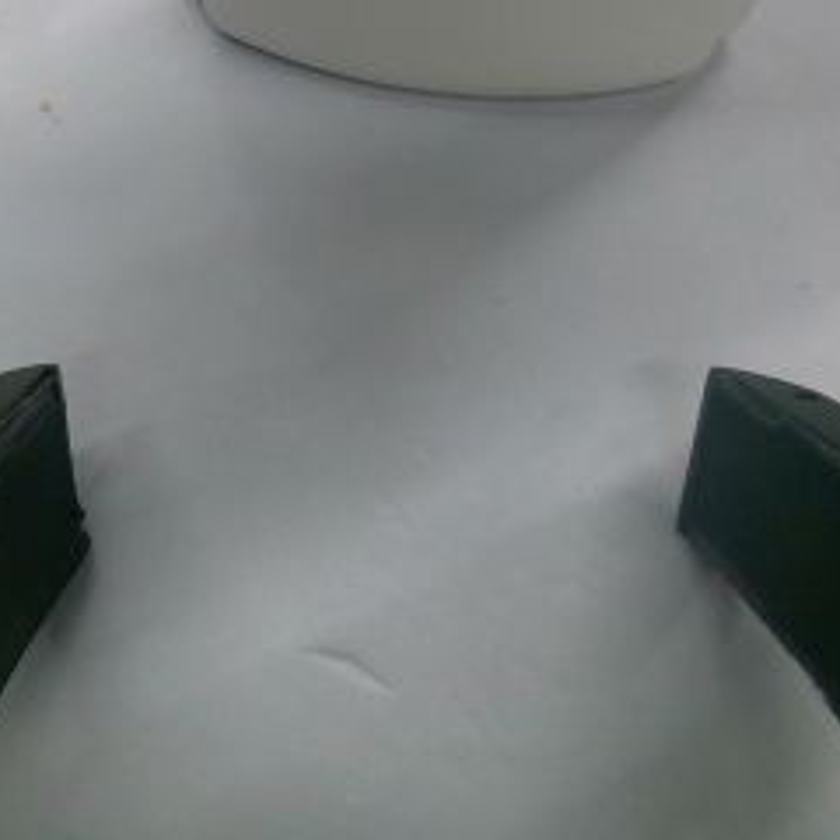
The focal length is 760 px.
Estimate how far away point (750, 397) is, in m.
0.077
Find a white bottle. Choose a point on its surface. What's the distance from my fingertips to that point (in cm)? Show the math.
Where the fingertips would meet: pixel (400, 434), depth ~ 11.2 cm
White bottle: pixel (477, 47), depth ~ 13.0 cm
Forward = object depth - fingertip depth = 13.0 - 11.2 = 1.8 cm
Right of the fingertips ~ 1.5 cm
Down from the fingertips ~ -6.6 cm
Straight-line distance = sqrt(forward**2 + right**2 + down**2) = sqrt(1.8**2 + 1.5**2 + (-6.6)**2) = 7.0 cm
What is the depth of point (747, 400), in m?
0.077
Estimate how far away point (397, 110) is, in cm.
13.3
